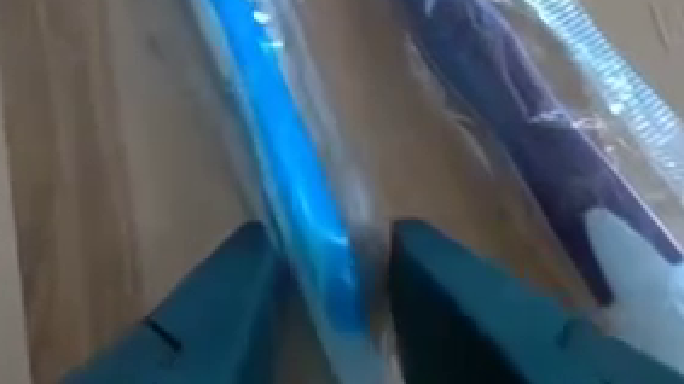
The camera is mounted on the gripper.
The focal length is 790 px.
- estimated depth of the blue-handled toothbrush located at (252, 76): 103 millimeters
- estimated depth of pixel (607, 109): 116 millimeters
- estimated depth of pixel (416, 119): 112 millimeters
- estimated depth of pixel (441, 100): 113 millimeters
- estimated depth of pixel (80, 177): 107 millimeters
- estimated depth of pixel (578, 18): 122 millimeters
